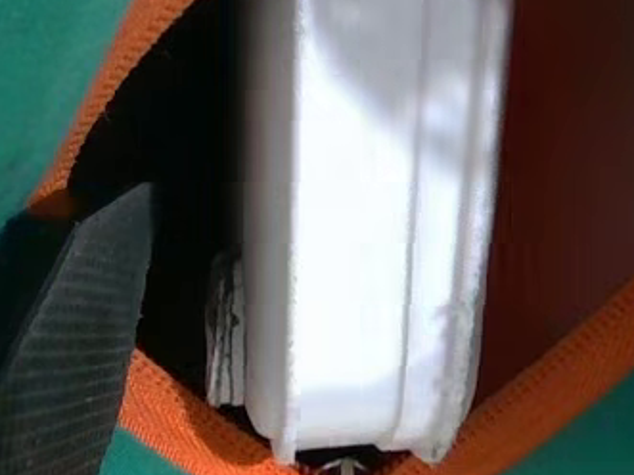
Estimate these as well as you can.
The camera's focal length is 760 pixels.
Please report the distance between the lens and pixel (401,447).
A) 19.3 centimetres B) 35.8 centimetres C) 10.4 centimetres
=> C
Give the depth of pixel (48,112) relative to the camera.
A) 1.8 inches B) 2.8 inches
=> B
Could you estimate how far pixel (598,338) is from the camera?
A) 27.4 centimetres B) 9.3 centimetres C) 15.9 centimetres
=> B
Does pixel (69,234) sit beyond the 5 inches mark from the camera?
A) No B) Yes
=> A
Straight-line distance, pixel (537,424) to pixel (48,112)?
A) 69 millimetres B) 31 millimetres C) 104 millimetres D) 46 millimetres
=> A
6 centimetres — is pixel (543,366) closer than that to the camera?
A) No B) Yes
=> A
